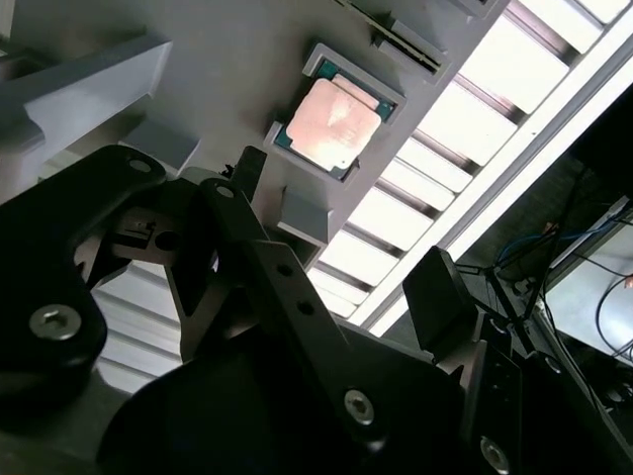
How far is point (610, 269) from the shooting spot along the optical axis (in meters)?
1.18

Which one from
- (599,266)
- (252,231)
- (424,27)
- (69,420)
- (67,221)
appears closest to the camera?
(69,420)

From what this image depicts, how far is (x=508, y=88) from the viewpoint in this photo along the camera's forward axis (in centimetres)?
23.0

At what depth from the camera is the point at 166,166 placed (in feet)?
0.69

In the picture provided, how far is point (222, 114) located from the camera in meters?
0.23

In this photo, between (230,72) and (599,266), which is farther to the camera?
(599,266)

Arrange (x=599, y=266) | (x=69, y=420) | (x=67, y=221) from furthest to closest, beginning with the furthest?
(x=599, y=266) → (x=67, y=221) → (x=69, y=420)

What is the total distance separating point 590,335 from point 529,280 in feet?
0.94

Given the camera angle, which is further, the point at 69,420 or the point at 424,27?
the point at 424,27

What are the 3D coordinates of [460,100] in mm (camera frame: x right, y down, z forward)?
(84, -80, 234)

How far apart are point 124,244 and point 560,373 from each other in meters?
0.11

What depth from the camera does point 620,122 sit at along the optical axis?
101.8cm

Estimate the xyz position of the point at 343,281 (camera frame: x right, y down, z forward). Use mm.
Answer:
(21, 35, 315)

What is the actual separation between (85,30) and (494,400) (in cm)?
25.2

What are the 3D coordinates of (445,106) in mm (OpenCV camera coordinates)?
(76, -77, 235)

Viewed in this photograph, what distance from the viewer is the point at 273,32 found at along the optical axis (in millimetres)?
210

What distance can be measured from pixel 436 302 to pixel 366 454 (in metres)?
0.08

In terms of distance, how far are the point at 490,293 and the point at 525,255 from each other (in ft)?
0.54

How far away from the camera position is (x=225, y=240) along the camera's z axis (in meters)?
0.09

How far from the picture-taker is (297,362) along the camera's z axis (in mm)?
68

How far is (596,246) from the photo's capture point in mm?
1133

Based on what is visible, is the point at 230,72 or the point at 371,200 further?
the point at 371,200

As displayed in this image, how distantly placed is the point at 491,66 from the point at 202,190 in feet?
0.63
